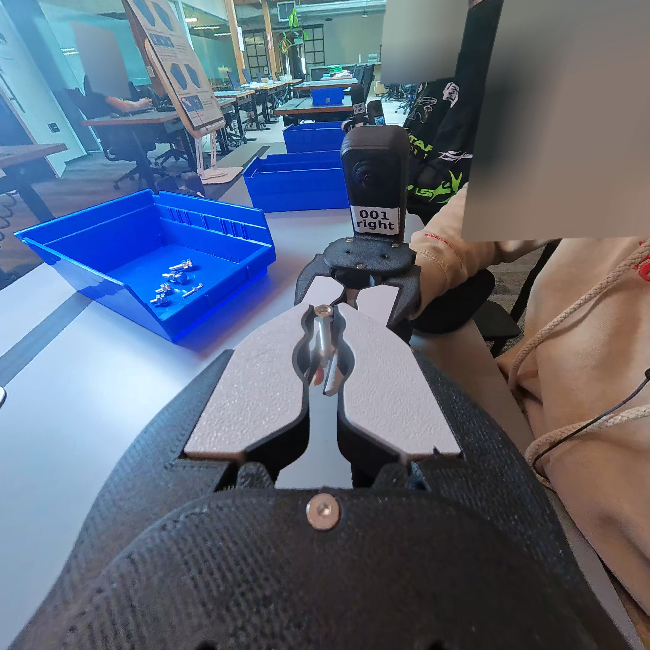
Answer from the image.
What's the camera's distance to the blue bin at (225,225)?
Approx. 17.9 in
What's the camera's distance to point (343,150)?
Approx. 7.1 in
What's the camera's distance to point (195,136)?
Approx. 34.0 in
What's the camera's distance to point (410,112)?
Approx. 30.9 in
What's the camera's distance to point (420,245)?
Approx. 13.2 in
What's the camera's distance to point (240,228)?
Approx. 17.2 in
